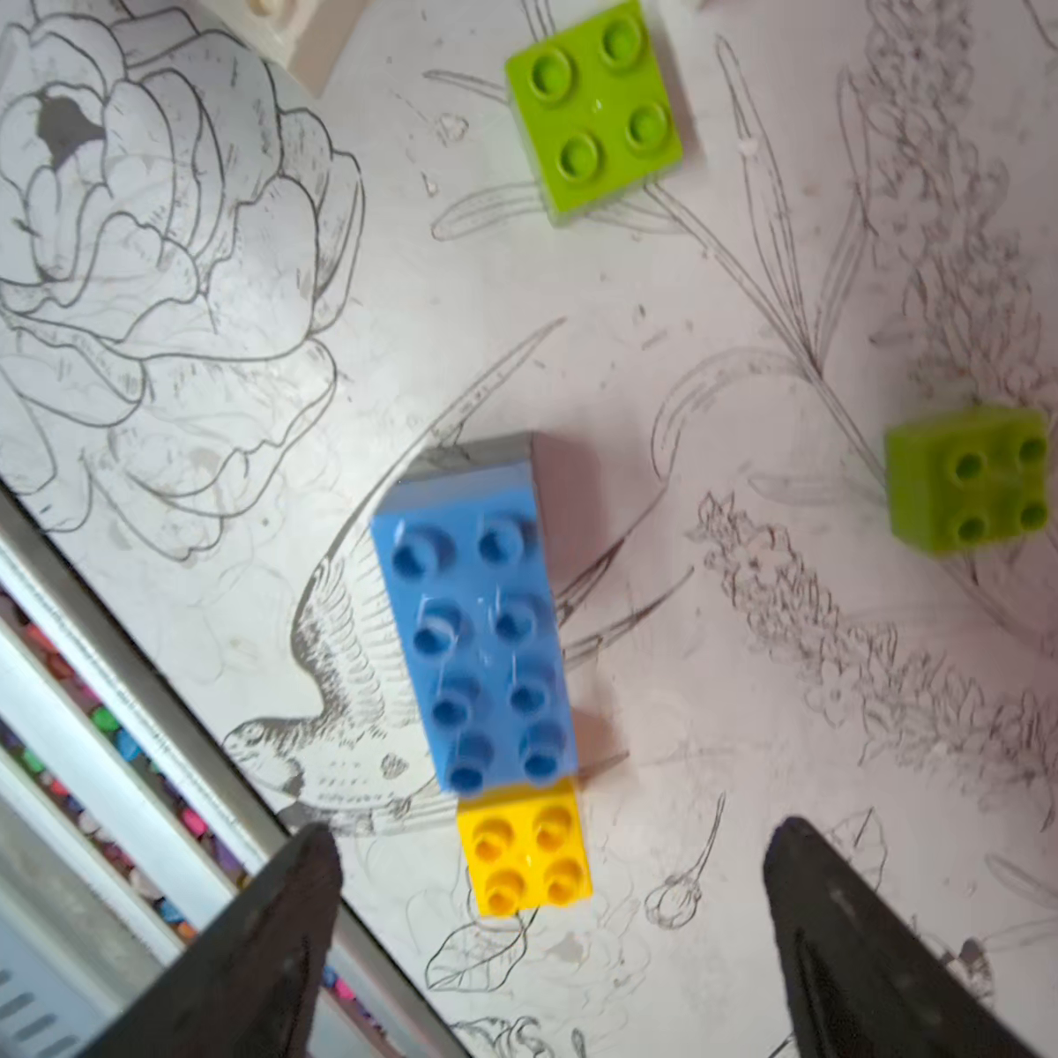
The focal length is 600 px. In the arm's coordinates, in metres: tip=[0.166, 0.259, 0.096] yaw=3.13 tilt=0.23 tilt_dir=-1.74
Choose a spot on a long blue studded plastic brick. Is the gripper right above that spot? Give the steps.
Long blue studded plastic brick: at (458, 541)
Going straight down, the gripper lands at: (551, 740)
Error right in the image: about -0.017 m
Error up in the image: about 0.042 m
Image right, in the arm's axes = (cos(yaw), sin(yaw)) = (cos(3.13), sin(3.13)) = (-1.000, 0.012)
Image up, in the arm's axes = (-sin(yaw), cos(yaw)) = (-0.012, -1.000)
Move = error right * image right + error up * image up = -0.017 * (-1.000, 0.012) + 0.042 * (-0.012, -1.000) = (0.016, -0.042) m
Target = tip + move = (0.166, 0.259) + (0.016, -0.042) = (0.182, 0.217) m
Length of the move = sqrt(0.016^2 + (-0.042)^2) = 0.045 m
Lined up (within 0.02 m)? 0.045 >= 0.02, so no
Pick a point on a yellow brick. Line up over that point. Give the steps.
Yellow brick: at (524, 843)
Going straight down, the gripper lands at: (551, 740)
Error right in the image: about -0.006 m
Error up in the image: about -0.043 m
Image right, in the arm's axes = (cos(yaw), sin(yaw)) = (cos(3.13), sin(3.13)) = (-1.000, 0.012)
Image up, in the arm's axes = (-sin(yaw), cos(yaw)) = (-0.012, -1.000)
Move = error right * image right + error up * image up = -0.006 * (-1.000, 0.012) + (-0.043) * (-0.012, -1.000) = (0.007, 0.043) m
Target = tip + move = (0.166, 0.259) + (0.007, 0.043) = (0.173, 0.302) m
Length of the move = sqrt(0.007^2 + 0.043^2) = 0.044 m
Lined up before moving (within 0.02 m)? 0.044 >= 0.02, so no
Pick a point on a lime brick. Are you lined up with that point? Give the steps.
Lime brick: at (588, 90)
Going straight down, the gripper lands at: (551, 740)
Error right in the image: about 0.009 m
Error up in the image: about 0.126 m
Image right, in the arm's axes = (cos(yaw), sin(yaw)) = (cos(3.13), sin(3.13)) = (-1.000, 0.012)
Image up, in the arm's axes = (-sin(yaw), cos(yaw)) = (-0.012, -1.000)
Move = error right * image right + error up * image up = 0.009 * (-1.000, 0.012) + 0.126 * (-0.012, -1.000) = (-0.011, -0.126) m
Target = tip + move = (0.166, 0.259) + (-0.011, -0.126) = (0.155, 0.133) m
Length of the move = sqrt((-0.011)^2 + (-0.126)^2) = 0.126 m
Lined up (within 0.02 m)? 0.126 >= 0.02, so no
